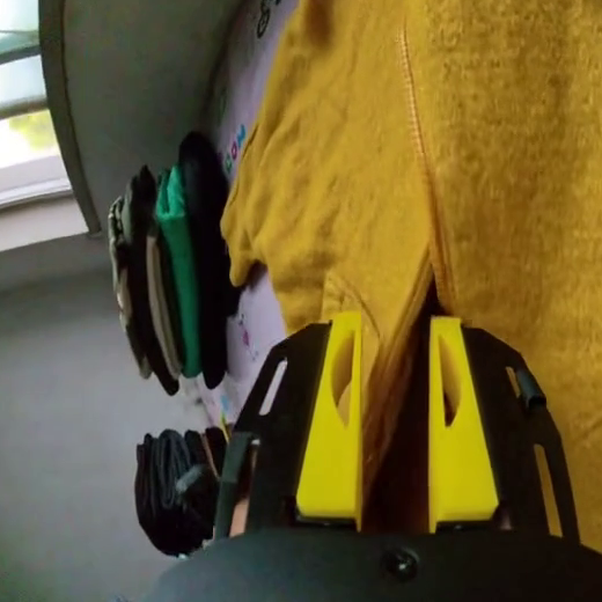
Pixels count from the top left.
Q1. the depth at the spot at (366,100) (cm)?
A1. It's about 17.5 cm away.

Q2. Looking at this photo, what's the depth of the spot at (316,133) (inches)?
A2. 9.1 in.

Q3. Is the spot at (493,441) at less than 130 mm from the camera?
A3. yes

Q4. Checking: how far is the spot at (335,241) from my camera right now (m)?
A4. Depth: 0.221 m.

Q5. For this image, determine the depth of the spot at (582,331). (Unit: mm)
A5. 91 mm.

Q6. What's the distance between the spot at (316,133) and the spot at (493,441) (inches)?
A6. Roughly 9.3 in.

